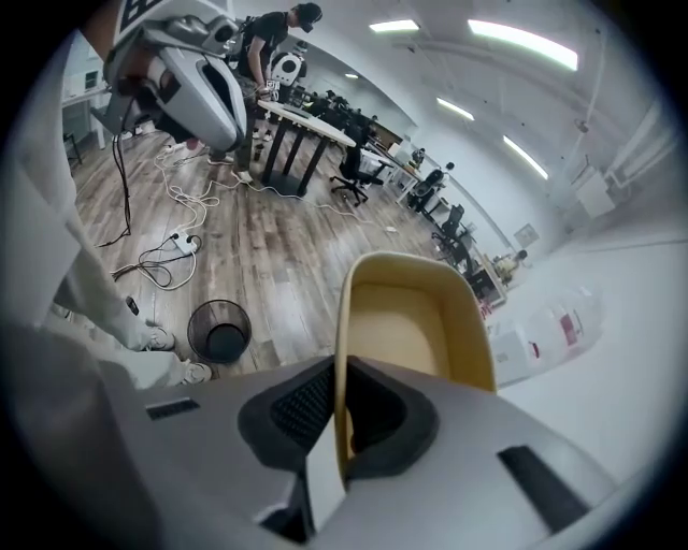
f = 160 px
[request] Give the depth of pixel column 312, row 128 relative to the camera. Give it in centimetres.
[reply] roughly 93.6 centimetres
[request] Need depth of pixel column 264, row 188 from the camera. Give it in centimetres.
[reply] roughly 142.7 centimetres
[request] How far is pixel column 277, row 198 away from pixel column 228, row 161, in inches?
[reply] roughly 31.8 inches
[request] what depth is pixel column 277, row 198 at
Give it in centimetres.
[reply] roughly 144.7 centimetres
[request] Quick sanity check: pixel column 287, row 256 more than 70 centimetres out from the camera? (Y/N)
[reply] Y
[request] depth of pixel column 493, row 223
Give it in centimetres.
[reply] roughly 339.1 centimetres
